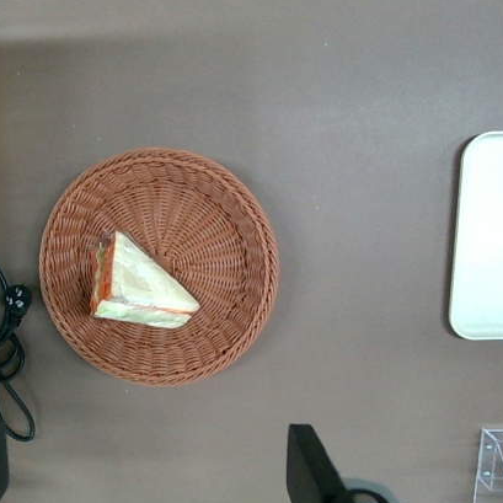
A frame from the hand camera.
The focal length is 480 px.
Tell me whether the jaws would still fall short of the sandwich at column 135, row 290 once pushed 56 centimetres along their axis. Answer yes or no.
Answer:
no
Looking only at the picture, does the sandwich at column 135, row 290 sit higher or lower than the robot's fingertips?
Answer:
higher
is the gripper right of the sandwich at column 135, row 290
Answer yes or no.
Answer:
yes
